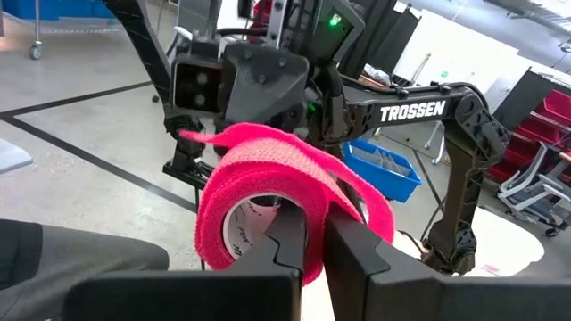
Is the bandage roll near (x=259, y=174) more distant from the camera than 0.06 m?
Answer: Yes.
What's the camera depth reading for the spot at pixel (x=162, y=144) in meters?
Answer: ~2.24 m.
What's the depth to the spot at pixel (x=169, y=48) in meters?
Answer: ~2.50 m.
